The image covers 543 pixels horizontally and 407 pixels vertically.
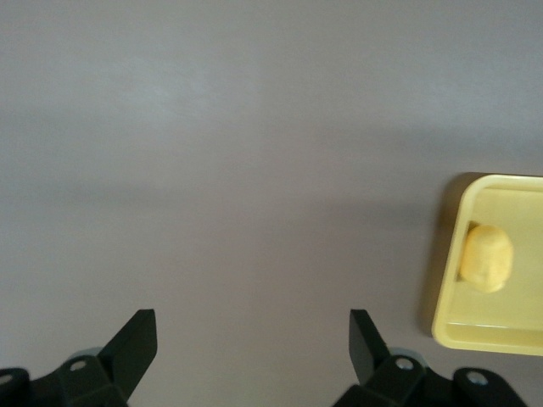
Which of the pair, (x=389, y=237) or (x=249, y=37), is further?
(x=389, y=237)

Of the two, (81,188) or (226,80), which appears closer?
(226,80)

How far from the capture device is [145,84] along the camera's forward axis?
0.442 m

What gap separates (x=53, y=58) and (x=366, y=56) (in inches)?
16.40

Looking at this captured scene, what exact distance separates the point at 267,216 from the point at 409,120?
0.760 feet

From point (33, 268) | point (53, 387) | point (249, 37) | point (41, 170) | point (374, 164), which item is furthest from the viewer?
point (33, 268)

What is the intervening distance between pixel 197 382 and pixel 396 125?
0.532m

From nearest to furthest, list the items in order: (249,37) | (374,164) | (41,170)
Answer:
(249,37)
(374,164)
(41,170)

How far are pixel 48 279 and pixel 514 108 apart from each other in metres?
0.735

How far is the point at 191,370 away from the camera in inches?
22.41

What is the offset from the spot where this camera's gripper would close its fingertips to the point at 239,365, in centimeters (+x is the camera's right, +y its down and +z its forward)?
(-4.8, 20.7, 39.3)

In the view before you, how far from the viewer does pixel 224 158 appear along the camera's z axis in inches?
18.16

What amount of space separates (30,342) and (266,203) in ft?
1.647

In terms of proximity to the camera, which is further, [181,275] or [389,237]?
[181,275]

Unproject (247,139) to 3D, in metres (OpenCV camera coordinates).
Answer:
(-0.037, -0.093, 0.452)

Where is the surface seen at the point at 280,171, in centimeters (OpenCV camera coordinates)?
(0.9, -4.9, 46.1)

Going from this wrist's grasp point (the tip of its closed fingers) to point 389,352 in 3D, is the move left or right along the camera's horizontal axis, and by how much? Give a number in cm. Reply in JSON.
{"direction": "right", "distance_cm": 5.2}

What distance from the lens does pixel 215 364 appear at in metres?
0.561

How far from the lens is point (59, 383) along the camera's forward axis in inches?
3.85

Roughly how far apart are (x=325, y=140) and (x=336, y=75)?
8.3 centimetres

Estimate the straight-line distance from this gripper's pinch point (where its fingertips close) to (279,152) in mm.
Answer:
321

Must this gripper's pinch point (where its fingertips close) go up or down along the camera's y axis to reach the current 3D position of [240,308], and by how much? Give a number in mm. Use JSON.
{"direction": "down", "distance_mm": 100}

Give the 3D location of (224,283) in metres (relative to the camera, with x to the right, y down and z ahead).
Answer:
(-0.078, 0.120, 0.516)

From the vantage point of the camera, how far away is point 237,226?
48.8cm

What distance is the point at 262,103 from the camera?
43.7 cm

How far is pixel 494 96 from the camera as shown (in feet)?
1.356

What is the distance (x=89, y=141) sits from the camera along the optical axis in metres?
0.470
